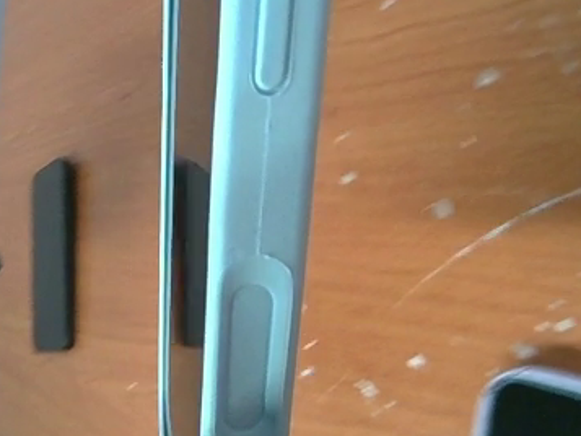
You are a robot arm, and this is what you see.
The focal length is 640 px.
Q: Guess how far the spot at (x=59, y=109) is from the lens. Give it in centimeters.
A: 51.1 centimeters
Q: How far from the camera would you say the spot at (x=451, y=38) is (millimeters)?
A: 237 millimeters
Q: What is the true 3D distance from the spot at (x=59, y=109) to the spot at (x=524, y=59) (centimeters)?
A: 39.8 centimeters
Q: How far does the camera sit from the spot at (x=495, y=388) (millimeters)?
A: 194 millimeters
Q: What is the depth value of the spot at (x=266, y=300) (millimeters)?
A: 70 millimeters
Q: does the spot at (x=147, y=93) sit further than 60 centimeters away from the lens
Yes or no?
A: No
